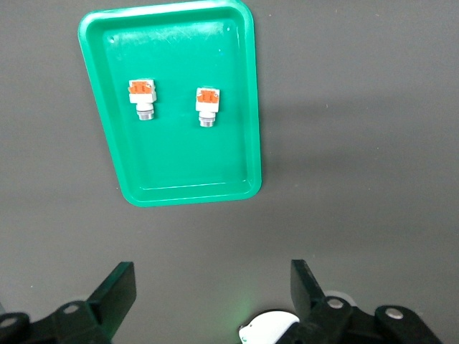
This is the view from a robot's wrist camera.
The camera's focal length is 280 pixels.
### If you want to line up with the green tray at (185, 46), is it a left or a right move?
left

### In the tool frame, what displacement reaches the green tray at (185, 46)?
left 0.065 m, then up 0.245 m, then forward 0.304 m

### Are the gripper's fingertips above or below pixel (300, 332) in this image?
above

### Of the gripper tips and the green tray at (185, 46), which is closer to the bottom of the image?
the gripper tips

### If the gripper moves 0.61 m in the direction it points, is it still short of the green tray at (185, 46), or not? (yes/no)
no

